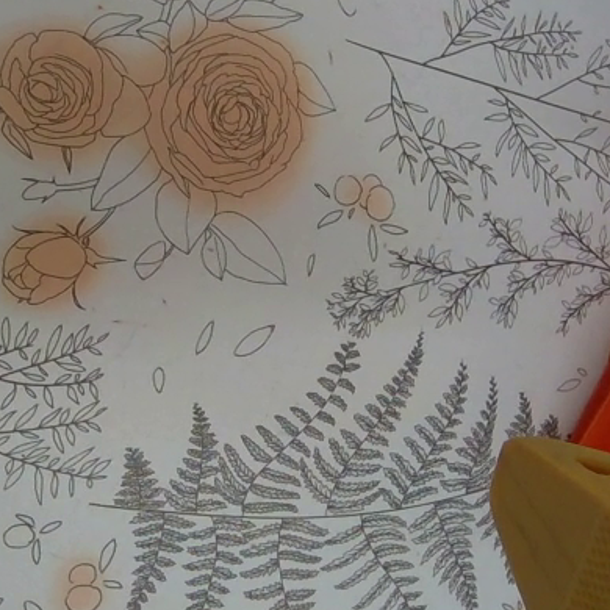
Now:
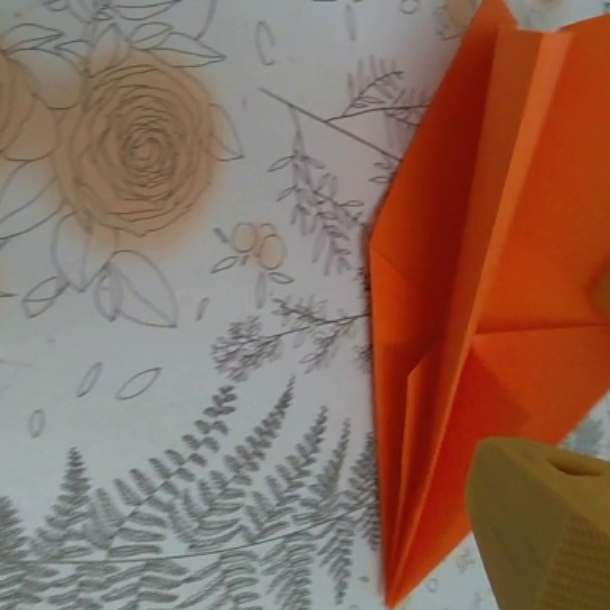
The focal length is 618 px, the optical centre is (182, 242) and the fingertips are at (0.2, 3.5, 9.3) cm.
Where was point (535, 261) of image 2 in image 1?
out of view
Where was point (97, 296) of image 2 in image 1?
[203, 257]
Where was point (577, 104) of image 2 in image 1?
out of view
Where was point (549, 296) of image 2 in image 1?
out of view
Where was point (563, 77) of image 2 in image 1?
out of view
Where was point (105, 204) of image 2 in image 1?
[200, 169]
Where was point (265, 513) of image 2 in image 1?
[408, 477]
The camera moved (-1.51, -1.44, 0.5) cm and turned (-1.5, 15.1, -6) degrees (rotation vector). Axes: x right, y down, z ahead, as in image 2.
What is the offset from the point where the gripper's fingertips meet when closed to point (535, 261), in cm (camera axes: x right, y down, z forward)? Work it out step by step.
Same point in image 1: out of view, so can't triangulate
Estimated depth: about 19.7 cm
Right of the camera = (x - centre x) * depth / focal length = (535 - 182) * 19.7 / 618 = 11.3 cm
Down from the camera = (y - centre y) * depth / focal length = (261 - 242) * 19.7 / 618 = 0.6 cm
Offset = (right, down, depth) - fingertips = (11.3, 0.6, 19.7) - (0.2, 3.5, 9.3) = (11.1, -2.9, 10.4) cm
Is that point where the fingertips would close? no
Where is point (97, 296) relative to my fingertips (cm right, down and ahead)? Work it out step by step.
Same point in image 1: (203, 257)
Lens distortion: small
Without the rotation = (203, 257) rotated by (1.5, -15.1, 6) degrees = (37, 234)
Shift in y = 234 - 296 = -62 px
Pixels from centre = 234 - 242 = -8 px
Depth = (focal length * move down - pixels from centre * move ahead) / shift = (618 * (-1.44) - (-8) * 0.5) / (-62) = (-889.92 - (-4)) / (-62) = -885.92 / (-62) = 14.3 cm
Right of the camera = (x - centre x) * depth / focal length = (97 - 182) * 14.3 / 618 = -2.0 cm
Down from the camera = (y - centre y) * depth / focal length = (296 - 242) * 14.3 / 618 = 1.2 cm
Offset = (right, down, depth) - fingertips = (-2.0, 1.2, 14.3) - (0.2, 3.5, 9.3) = (-2.2, -2.3, 5.0) cm
Is that point where the fingertips would close? no
